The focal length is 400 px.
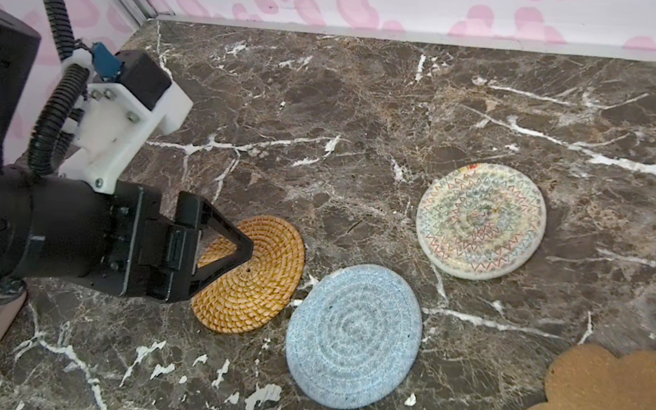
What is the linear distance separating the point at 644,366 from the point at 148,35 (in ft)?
2.432

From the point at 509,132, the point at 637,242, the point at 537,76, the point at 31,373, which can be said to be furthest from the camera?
the point at 31,373

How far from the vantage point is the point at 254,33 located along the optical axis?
59.8 cm

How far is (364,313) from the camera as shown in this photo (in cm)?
31.1

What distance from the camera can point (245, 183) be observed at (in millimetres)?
447

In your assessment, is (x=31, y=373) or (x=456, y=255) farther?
(x=31, y=373)

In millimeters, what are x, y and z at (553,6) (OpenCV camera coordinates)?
(236, -195, 392)

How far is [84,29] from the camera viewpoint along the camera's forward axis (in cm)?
72.5

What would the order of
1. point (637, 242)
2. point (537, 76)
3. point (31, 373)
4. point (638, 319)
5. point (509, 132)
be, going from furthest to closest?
point (31, 373)
point (537, 76)
point (509, 132)
point (637, 242)
point (638, 319)

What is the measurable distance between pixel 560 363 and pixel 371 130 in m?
0.272

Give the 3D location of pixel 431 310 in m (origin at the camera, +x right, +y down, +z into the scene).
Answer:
(0.081, 0.077, 0.298)

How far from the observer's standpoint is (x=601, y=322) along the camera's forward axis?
0.242m

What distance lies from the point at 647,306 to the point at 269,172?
35.9cm

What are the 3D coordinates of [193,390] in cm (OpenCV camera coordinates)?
(-10.3, 14.0, 34.4)

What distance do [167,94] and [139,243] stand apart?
9.9cm

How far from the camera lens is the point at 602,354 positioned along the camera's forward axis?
0.228 metres

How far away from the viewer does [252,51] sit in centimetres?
57.5

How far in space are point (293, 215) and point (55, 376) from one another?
241 millimetres

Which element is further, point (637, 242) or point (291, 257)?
point (291, 257)

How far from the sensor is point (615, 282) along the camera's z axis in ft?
0.827

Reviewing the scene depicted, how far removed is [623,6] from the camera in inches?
13.92

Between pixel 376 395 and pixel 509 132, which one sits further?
pixel 509 132

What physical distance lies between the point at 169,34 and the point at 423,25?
0.388 m
